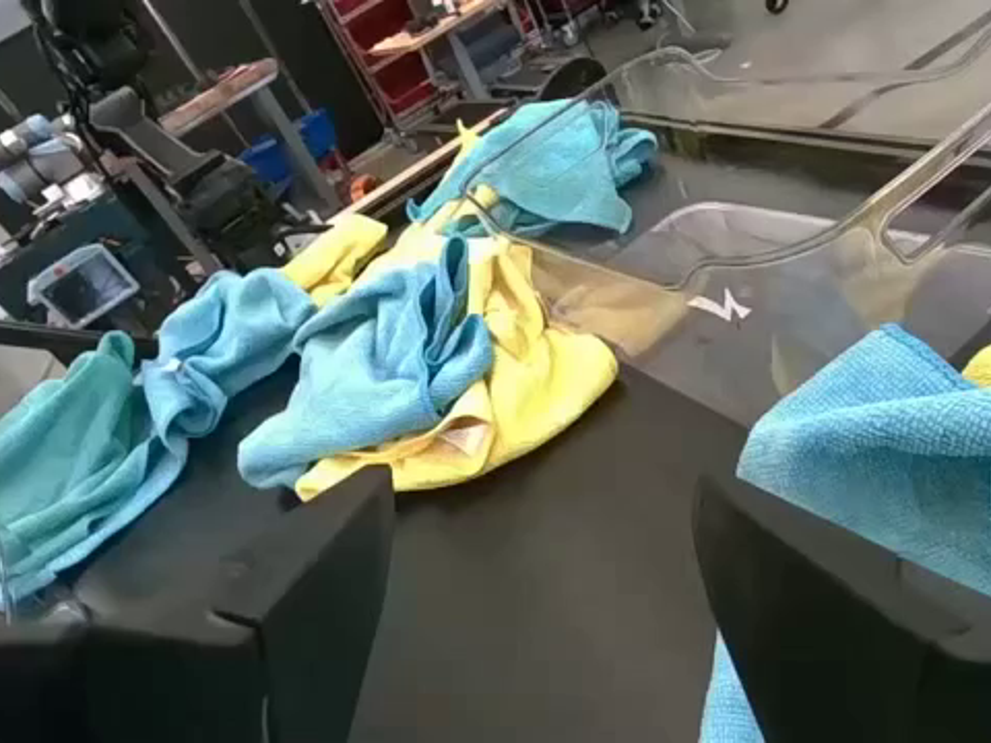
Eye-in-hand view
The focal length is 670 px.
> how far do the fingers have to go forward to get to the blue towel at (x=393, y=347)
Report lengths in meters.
0.30 meters or so.
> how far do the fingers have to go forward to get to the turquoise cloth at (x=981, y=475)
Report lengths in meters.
0.05 meters or so.
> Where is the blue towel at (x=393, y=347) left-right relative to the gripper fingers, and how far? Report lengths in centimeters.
7 centimeters left, approximately.
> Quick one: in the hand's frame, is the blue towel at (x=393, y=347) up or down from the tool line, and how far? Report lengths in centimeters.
It's 7 centimeters down.
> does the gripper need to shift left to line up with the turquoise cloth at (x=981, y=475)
No.
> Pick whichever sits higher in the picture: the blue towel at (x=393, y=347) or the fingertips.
The blue towel at (x=393, y=347) is higher in the picture.
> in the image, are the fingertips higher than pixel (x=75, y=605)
Yes.
